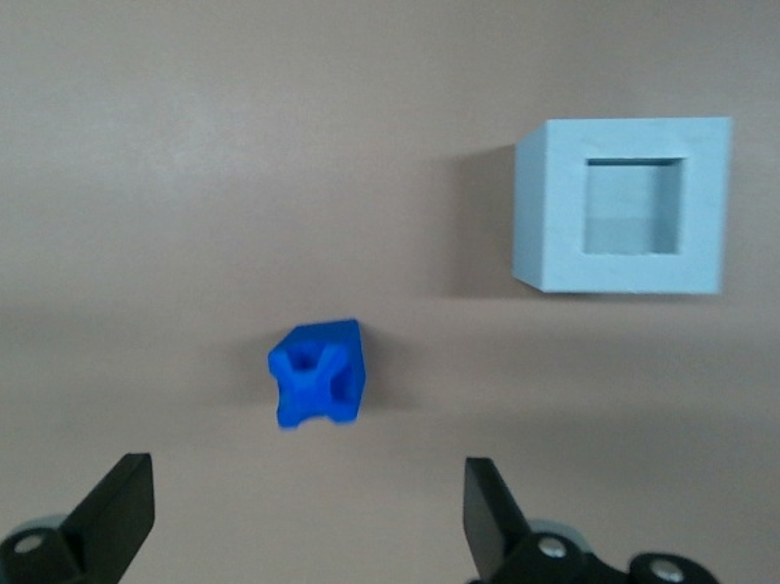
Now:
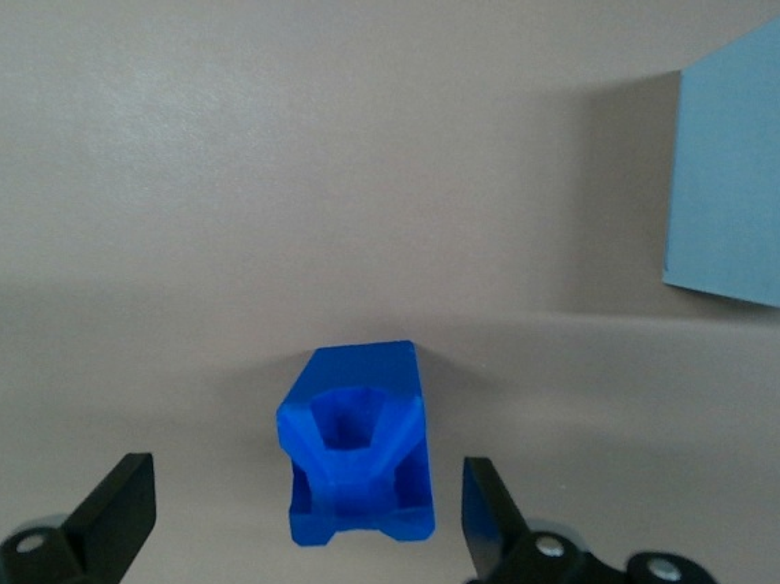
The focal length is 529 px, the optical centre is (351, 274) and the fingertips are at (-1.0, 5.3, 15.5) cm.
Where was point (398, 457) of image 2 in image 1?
[334, 373]
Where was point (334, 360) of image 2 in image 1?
[306, 332]
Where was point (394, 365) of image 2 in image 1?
[344, 333]
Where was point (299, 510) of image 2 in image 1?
[281, 409]
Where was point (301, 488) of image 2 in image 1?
[284, 399]
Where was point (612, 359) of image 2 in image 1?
[484, 327]
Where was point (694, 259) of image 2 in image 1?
[530, 263]
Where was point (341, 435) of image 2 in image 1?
[304, 366]
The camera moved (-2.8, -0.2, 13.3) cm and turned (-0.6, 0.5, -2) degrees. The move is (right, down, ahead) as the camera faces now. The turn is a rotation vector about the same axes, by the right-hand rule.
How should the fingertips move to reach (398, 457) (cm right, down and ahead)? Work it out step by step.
In image 1: (334, 373)
Lens distortion: small
Corrected for the turn = (334, 373) rotated by (0.6, -0.5, 2) degrees = (326, 367)
Parallax in y = 367 - 457 = -90 px
Pixels from centre = 367 - 274 = 93 px
Depth = (focal length * move down - pixels from centre * move ahead) / parallax = (529 * (-0.2) - 93 * 13.3) / (-90) = (-105.8 - 1236.9) / (-90) = -1342.7 / (-90) = 14.9 cm
Right of the camera = (x - centre x) * depth / focal length = (398 - 351) * 14.9 / 529 = 1.3 cm
Down from the camera = (y - centre y) * depth / focal length = (457 - 274) * 14.9 / 529 = 5.2 cm
Offset = (right, down, depth) - fingertips = (1.3, 5.2, 14.9) - (-1.0, 5.3, 15.5) = (2.3, -0.1, -0.6) cm
Would closing now pinch that exact spot? maybe
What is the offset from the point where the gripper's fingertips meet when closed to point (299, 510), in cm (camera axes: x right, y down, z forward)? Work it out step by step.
In image 1: (281, 409)
Lens distortion: small
Corrected for the turn = (281, 409) rotated by (0.6, -0.5, 2) degrees = (272, 401)
Parallax in y = 401 - 510 = -109 px
Pixels from centre = 401 - 274 = 127 px
Depth = (focal length * move down - pixels from centre * move ahead) / parallax = (529 * (-0.2) - 127 * 13.3) / (-109) = (-105.8 - 1689.1) / (-109) = -1794.9 / (-109) = 16.5 cm
Right of the camera = (x - centre x) * depth / focal length = (299 - 351) * 16.5 / 529 = -1.6 cm
Down from the camera = (y - centre y) * depth / focal length = (510 - 274) * 16.5 / 529 = 7.4 cm
Offset = (right, down, depth) - fingertips = (-1.6, 7.4, 16.5) - (-1.0, 5.3, 15.5) = (-0.6, 2.1, 1.0) cm
Would closing now pinch that exact spot? no
